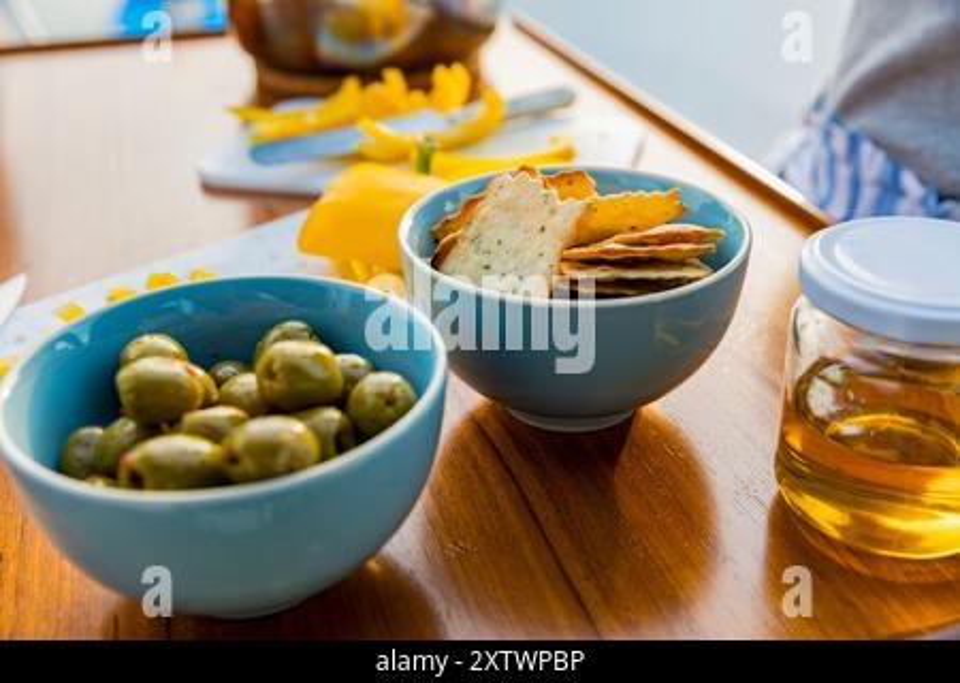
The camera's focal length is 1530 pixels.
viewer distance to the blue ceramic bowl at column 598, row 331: 515 mm
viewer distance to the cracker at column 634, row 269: 522 mm
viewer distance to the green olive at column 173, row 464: 442 mm
